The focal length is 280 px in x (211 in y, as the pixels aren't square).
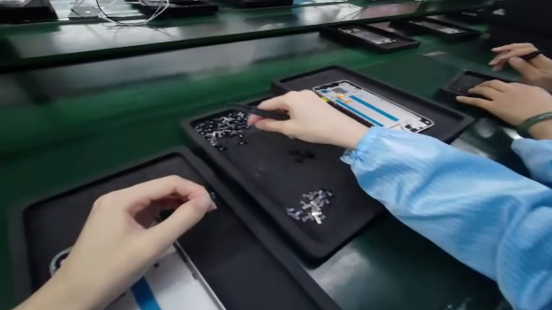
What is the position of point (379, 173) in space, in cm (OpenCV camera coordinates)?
(9.0, 1.9, 25.3)

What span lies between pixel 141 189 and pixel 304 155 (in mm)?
183

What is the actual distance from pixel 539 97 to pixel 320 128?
34.5 cm

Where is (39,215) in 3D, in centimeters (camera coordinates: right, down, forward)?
(-20.1, 6.5, 25.7)

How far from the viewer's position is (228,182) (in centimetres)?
28.6

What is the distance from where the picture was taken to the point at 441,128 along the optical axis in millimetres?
353

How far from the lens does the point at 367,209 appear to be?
27.9cm

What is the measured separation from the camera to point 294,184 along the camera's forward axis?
299 mm

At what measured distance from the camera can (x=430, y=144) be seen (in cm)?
24.7

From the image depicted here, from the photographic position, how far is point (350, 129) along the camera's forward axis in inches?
10.99

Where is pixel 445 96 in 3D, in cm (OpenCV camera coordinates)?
(29.4, -13.3, 46.2)

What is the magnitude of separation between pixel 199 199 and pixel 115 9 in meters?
1.089

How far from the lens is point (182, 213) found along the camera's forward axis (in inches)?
7.59

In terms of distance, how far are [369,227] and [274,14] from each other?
41.98 inches

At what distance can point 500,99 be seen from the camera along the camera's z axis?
406 mm

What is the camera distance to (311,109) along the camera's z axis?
29.2 cm
